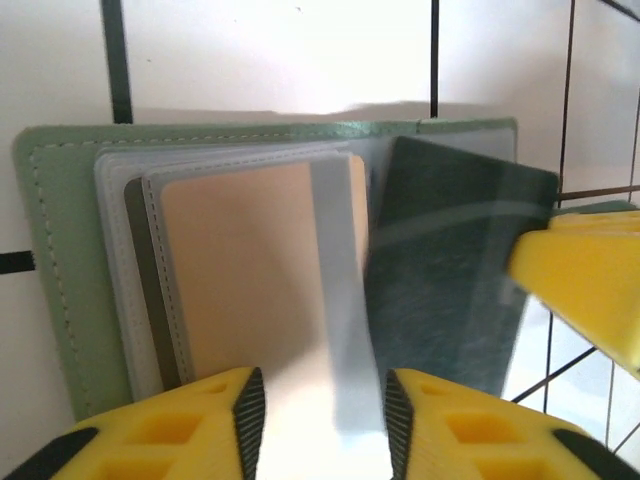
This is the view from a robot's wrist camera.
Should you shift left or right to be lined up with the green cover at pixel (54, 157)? Left.
